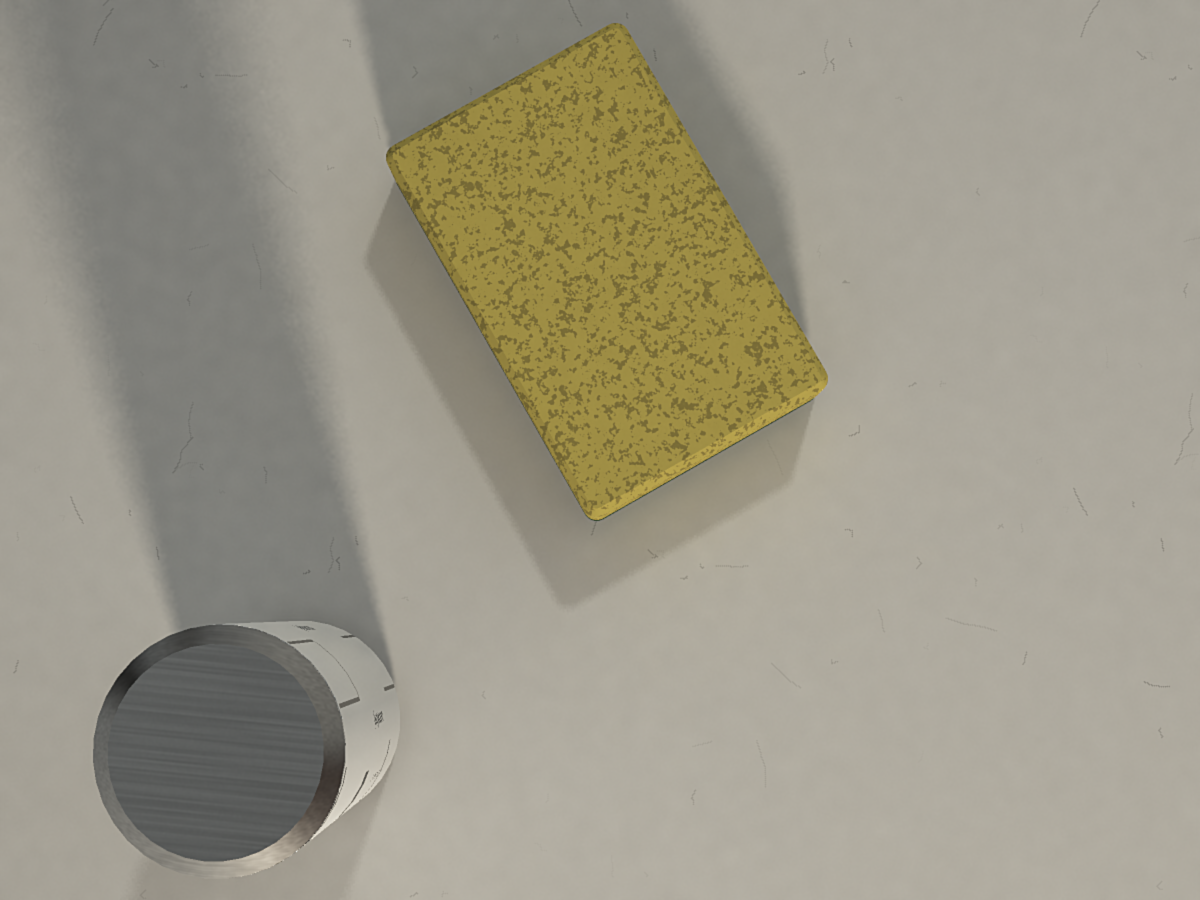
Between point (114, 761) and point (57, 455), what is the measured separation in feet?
0.524

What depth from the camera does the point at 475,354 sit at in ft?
1.935

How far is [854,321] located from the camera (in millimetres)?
591

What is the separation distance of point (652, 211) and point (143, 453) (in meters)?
0.154

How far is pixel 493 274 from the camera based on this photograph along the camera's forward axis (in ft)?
1.839

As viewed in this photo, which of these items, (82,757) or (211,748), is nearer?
(211,748)

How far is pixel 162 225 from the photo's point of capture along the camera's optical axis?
1.944ft

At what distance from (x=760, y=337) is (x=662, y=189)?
4.6cm

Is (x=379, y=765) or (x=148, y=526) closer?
(x=379, y=765)

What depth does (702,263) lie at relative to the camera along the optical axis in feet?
1.840

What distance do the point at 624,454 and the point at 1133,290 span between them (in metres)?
0.151

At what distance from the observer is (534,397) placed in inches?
21.97

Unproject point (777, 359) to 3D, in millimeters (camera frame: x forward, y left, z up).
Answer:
(559, -46, 23)

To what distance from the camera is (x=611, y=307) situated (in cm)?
56.0

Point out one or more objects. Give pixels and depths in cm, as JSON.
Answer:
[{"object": "can", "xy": [242, 742], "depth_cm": 44.9}]

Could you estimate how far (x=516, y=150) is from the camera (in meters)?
0.563

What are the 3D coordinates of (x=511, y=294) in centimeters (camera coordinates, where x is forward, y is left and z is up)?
(56.0, 2.3, 4.0)

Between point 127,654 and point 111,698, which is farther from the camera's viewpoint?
point 127,654
